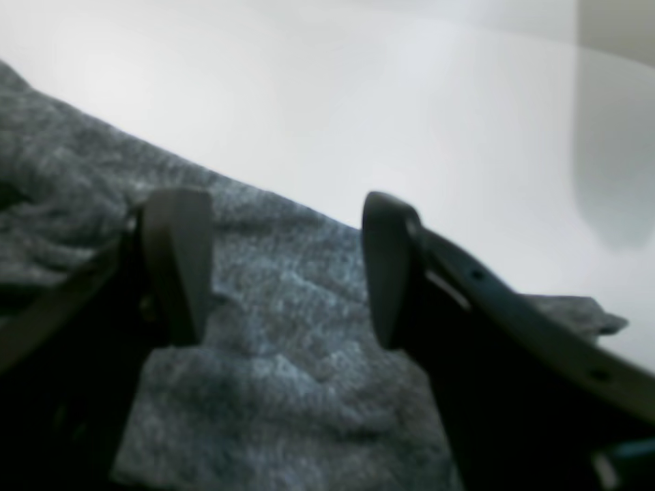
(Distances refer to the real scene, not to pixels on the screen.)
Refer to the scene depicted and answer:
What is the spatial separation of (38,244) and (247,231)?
7.3cm

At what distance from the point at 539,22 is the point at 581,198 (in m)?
0.14

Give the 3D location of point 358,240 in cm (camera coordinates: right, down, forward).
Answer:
(1.3, -0.2, 16.5)

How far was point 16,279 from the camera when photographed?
0.10 metres

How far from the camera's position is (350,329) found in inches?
6.11

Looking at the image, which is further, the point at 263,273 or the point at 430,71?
the point at 430,71

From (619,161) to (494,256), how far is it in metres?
0.14

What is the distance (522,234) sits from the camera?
0.22 meters

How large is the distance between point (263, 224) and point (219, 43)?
99mm

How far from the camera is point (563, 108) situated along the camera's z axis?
0.27m

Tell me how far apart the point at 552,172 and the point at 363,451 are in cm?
20.2

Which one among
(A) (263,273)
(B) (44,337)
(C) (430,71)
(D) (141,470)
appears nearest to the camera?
(B) (44,337)

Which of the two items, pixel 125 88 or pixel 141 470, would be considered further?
pixel 125 88

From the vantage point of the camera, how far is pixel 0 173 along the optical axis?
4.60 inches

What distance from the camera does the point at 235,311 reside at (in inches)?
5.57

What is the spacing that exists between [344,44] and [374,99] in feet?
0.12

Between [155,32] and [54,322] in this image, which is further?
[155,32]

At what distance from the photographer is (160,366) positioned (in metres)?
0.13

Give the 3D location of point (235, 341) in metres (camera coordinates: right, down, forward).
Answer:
(-0.035, 0.036, 0.137)

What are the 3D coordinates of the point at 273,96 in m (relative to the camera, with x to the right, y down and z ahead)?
(-0.027, -0.074, 0.185)

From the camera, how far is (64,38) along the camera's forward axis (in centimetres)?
15.2

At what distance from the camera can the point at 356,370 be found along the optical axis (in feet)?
0.49

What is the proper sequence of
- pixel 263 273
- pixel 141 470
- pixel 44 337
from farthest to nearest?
pixel 263 273 > pixel 141 470 > pixel 44 337
